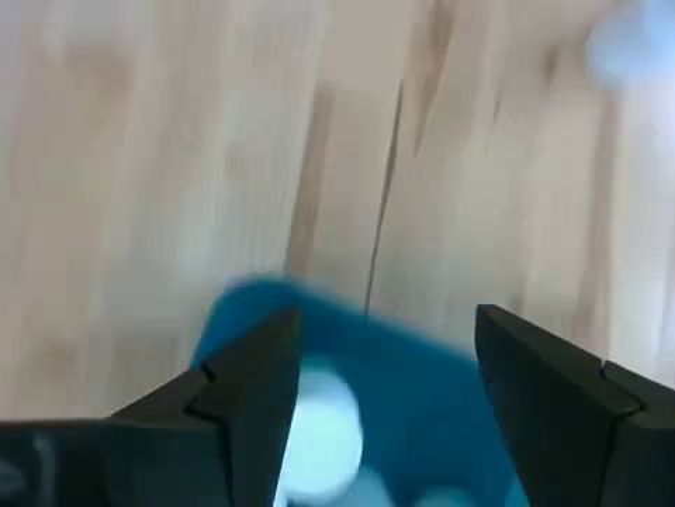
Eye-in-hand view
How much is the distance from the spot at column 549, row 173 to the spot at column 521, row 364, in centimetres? about 20.2 centimetres
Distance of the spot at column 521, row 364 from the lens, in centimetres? about 8.2 centimetres
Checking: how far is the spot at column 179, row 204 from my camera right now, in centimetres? about 22.6 centimetres
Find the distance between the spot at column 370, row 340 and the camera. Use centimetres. about 23.5 centimetres
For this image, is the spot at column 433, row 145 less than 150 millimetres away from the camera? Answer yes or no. no
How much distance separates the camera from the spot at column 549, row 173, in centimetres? about 25.3 centimetres
